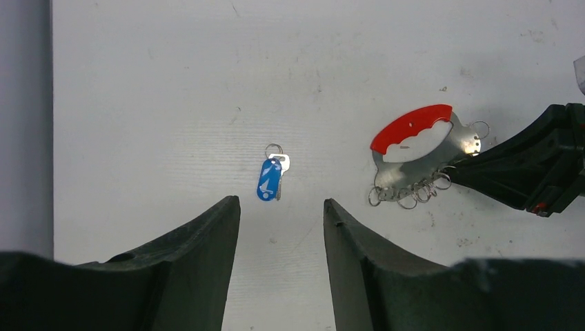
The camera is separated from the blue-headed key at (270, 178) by 0.34 m.
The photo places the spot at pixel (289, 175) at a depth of 0.34 m.
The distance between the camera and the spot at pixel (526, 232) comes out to 0.38 m.
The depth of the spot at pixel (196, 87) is 0.33 m.
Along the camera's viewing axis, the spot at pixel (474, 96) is 0.38 m out.
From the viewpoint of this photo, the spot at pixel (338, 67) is 0.36 m away.
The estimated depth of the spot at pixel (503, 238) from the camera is 0.37 m.
